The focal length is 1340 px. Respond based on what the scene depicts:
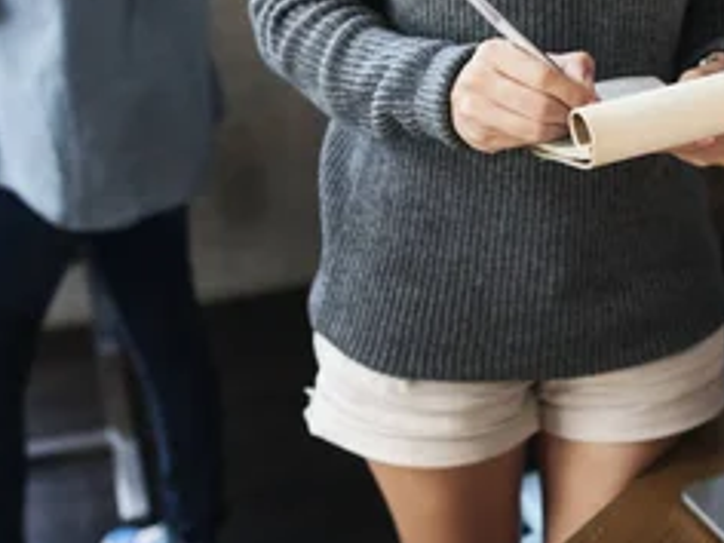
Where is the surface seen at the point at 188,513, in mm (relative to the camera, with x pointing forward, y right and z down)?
(2235, -278, 395)

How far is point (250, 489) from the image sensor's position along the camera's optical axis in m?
2.57

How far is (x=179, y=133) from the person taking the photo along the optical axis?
191 centimetres

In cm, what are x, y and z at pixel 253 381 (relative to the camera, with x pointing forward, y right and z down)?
(295, -23, 24)

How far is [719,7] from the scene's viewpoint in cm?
114

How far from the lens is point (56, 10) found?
1742mm

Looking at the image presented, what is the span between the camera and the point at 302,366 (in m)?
2.98

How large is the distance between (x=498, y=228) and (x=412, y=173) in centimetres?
8

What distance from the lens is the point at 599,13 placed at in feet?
3.41

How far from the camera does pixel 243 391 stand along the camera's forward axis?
2919 millimetres

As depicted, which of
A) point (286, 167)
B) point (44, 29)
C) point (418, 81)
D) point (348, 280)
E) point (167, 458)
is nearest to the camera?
point (418, 81)

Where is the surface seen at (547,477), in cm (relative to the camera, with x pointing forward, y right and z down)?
(122, 17, 19)

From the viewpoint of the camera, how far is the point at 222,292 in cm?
326

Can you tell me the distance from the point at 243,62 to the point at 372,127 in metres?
2.07

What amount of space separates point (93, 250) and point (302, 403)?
934 millimetres

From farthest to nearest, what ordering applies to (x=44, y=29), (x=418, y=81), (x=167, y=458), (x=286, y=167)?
(x=286, y=167)
(x=167, y=458)
(x=44, y=29)
(x=418, y=81)

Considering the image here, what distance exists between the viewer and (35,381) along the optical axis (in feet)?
9.89

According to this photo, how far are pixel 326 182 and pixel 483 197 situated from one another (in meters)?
0.16

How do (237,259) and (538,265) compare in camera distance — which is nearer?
(538,265)

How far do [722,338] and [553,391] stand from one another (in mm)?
165

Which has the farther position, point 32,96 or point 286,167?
point 286,167

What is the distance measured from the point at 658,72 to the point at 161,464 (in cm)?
138

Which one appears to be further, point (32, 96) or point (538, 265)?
point (32, 96)
